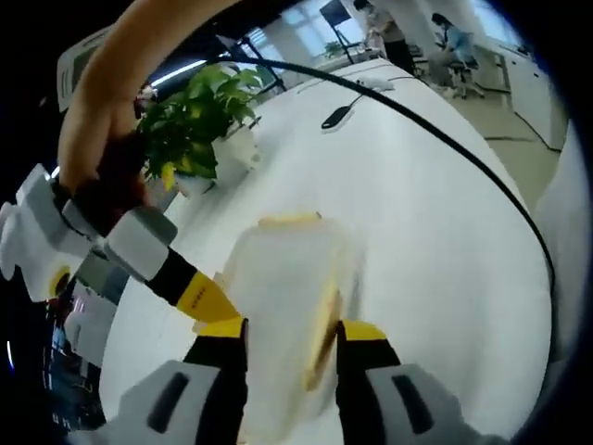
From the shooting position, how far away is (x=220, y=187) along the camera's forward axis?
0.541m

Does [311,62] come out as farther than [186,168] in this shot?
Yes

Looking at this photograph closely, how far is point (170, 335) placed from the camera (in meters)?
0.268

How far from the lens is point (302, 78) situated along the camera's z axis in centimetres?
303.9

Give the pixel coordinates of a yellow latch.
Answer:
[322,324]

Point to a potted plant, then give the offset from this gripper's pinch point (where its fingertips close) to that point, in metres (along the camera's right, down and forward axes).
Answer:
[199,130], offset (-0.204, -0.268, 0.229)

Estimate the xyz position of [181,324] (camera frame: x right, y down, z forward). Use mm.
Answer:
(-197, 167, 271)

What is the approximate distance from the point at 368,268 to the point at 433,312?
3.09 inches

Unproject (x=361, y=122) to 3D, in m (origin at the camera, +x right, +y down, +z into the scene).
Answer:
(0.148, -0.232, 0.363)

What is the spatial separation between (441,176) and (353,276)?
167 millimetres

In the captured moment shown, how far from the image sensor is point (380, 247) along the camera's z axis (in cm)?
18.5

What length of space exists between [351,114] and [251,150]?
0.266m

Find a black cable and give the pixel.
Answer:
[445, 139]

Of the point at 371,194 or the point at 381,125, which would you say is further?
the point at 381,125

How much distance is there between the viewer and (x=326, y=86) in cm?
78.9

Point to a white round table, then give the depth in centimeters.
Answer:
(435, 232), 15.7 centimeters

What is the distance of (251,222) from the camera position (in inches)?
13.14

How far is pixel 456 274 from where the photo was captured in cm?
12.3

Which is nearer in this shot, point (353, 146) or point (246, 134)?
point (353, 146)

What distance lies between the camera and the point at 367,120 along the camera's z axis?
1.164 feet

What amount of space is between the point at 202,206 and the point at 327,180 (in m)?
0.413
